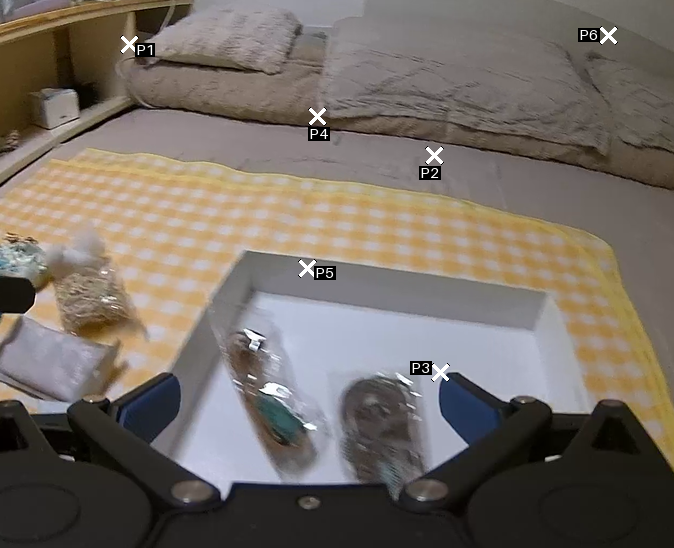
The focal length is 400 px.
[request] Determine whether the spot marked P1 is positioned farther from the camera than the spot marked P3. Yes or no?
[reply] Yes.
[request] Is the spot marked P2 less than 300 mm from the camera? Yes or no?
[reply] No.
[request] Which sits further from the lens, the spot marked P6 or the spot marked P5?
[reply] The spot marked P6.
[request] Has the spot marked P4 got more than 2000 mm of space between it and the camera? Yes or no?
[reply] No.
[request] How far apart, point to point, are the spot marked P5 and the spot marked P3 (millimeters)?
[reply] 163 mm.
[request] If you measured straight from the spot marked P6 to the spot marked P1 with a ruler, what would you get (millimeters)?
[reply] 1428 mm.
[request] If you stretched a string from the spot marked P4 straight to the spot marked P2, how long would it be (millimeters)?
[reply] 278 mm.
